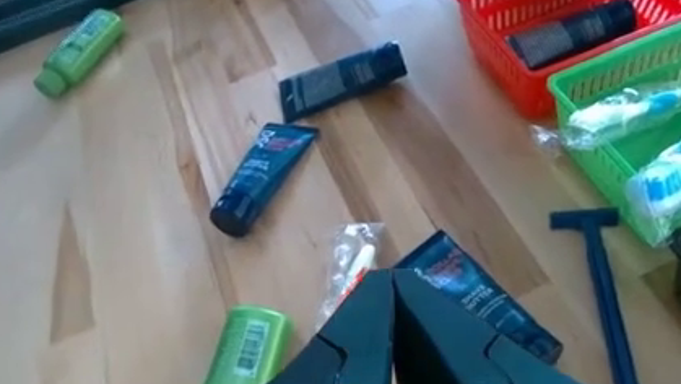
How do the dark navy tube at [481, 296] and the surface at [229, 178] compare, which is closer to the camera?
The dark navy tube at [481, 296].
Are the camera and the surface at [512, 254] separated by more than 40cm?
No.
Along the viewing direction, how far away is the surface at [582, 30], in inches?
14.8in.
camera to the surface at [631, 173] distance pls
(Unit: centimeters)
27.1cm.
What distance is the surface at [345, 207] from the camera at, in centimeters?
35.7cm.
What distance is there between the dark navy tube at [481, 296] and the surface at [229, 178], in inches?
7.9in.
